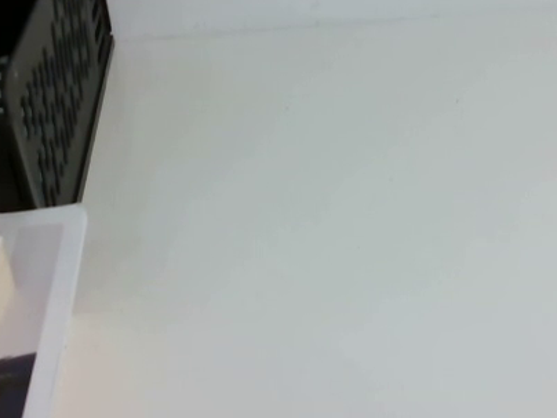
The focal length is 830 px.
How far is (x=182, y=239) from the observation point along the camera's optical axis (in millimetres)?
403

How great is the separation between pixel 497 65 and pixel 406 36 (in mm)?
66

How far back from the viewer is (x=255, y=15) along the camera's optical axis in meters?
0.576

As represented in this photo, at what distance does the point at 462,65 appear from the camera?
0.525 m

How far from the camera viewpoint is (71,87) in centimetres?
43.6

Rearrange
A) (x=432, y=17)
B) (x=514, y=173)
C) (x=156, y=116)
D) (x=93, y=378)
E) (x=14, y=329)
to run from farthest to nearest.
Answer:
1. (x=432, y=17)
2. (x=156, y=116)
3. (x=514, y=173)
4. (x=93, y=378)
5. (x=14, y=329)

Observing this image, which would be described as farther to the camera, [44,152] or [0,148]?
[44,152]

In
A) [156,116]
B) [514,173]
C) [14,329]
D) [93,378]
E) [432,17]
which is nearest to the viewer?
[14,329]

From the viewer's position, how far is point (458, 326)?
35.1 cm

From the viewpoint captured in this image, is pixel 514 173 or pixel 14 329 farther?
pixel 514 173

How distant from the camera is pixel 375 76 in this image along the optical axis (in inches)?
20.43

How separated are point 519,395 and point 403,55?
27.4cm

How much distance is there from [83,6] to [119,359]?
23.4cm

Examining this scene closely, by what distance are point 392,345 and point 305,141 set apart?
6.21 inches

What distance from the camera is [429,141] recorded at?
18.16 inches

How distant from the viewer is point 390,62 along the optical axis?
0.532m

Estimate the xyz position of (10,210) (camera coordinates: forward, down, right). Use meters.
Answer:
(0.347, 0.001, -0.112)

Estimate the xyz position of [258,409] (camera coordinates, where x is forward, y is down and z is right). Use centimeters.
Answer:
(32.0, 7.8, -0.8)

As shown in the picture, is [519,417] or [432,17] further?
[432,17]

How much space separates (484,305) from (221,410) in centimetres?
12.3

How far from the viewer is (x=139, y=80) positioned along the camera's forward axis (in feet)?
1.729

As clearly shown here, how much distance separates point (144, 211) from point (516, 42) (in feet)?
0.888

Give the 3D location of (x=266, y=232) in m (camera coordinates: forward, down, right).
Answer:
(0.405, 0.011, -0.006)
